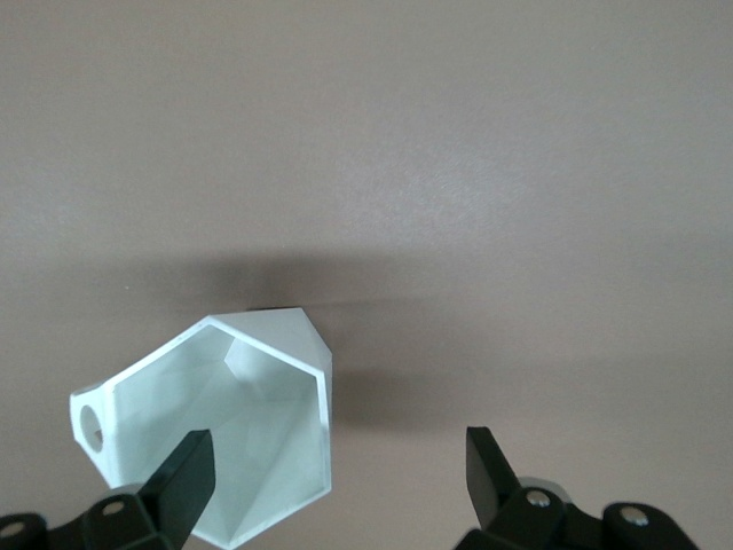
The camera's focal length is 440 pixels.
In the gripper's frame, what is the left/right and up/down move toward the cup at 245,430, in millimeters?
left: 50mm, down: 22mm
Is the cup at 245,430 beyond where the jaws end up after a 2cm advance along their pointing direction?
yes
